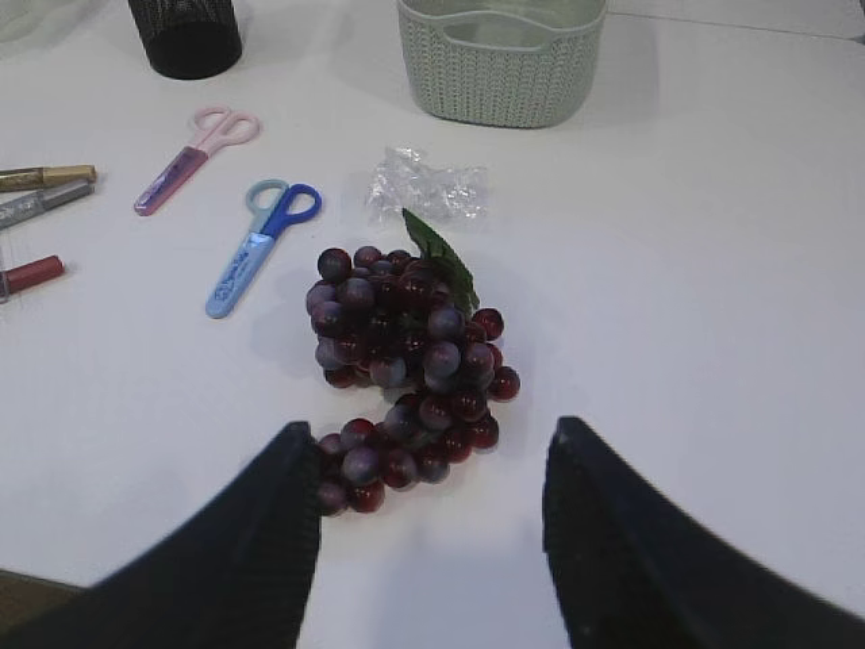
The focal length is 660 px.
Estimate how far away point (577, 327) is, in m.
0.412
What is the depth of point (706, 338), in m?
0.407
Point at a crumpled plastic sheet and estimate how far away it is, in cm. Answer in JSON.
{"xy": [429, 185], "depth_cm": 48.9}
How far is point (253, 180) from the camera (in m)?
0.490
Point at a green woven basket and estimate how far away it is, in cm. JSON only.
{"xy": [502, 53], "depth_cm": 46.1}
